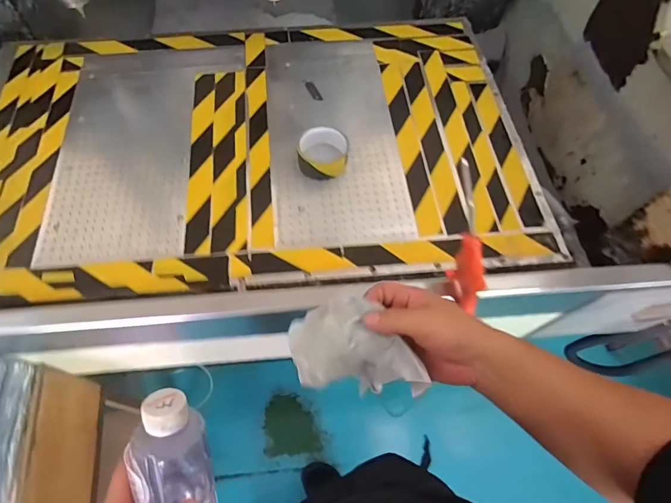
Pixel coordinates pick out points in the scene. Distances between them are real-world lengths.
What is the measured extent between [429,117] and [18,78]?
2.624 ft

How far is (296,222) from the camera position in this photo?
63.1 cm

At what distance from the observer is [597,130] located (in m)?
0.831

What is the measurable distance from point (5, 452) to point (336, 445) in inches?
37.46

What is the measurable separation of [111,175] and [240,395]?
85.8 centimetres

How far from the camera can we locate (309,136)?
2.162 feet

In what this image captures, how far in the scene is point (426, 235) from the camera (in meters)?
0.644

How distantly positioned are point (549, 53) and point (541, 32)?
59mm

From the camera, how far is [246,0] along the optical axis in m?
1.009

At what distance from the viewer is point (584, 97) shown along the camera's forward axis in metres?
0.868

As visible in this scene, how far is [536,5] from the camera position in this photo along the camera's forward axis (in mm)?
989

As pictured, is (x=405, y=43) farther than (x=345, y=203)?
Yes

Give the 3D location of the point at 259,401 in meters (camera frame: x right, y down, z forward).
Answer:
(-0.251, 0.492, 1.282)

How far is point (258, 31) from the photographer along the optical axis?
2.790ft

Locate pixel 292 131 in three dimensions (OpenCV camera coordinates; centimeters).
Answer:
(-8.0, -21.9, 72.4)

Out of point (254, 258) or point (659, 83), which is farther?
point (659, 83)

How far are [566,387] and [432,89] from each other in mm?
615

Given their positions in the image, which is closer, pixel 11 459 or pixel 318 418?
pixel 11 459

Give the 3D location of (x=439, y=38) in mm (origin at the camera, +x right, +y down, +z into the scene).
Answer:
(223, -462, 884)

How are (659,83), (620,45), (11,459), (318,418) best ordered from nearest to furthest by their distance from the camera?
(11,459), (659,83), (620,45), (318,418)

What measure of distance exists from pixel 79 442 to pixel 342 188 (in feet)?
2.040

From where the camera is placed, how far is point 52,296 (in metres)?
0.542

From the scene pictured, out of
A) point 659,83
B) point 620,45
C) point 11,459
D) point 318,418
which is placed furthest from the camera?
point 318,418
